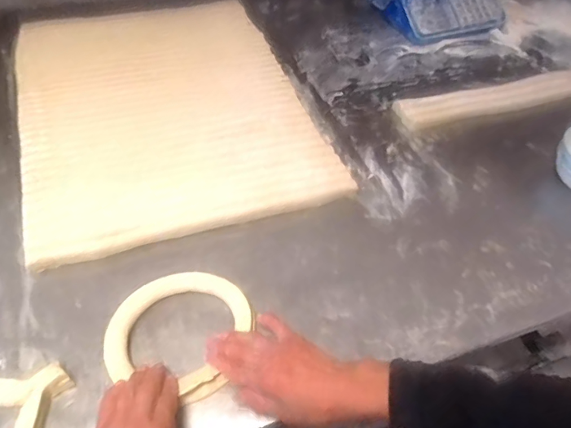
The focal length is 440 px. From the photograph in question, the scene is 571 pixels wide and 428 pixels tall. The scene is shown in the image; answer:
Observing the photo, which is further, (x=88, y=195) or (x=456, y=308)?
(x=88, y=195)

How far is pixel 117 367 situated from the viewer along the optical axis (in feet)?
1.649

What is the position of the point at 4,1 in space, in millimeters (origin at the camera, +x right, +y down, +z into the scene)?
(-661, -500, 1044)

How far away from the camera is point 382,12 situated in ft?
3.467

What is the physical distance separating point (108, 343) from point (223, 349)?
0.136 metres

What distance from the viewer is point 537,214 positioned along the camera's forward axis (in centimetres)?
69.7

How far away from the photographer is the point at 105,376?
51.0cm

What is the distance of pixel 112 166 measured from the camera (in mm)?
718

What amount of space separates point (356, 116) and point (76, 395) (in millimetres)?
638

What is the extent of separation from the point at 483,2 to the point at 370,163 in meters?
0.618

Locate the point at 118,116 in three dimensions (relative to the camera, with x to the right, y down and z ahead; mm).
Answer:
(-308, -181, 817)

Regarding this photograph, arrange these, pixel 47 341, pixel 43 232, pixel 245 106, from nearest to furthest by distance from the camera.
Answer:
pixel 47 341 < pixel 43 232 < pixel 245 106

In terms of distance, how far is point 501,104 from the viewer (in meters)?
0.856

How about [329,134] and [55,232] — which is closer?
[55,232]

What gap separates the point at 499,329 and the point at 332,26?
31.92 inches

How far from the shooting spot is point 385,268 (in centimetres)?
61.3

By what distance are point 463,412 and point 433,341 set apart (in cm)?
13.7

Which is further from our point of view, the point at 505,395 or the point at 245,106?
the point at 245,106

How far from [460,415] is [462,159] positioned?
47.4cm

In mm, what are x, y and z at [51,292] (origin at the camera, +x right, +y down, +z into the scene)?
(-300, 100, 574)

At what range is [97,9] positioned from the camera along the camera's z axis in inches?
43.97

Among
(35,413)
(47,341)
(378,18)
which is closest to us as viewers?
(35,413)

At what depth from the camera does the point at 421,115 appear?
2.685 feet
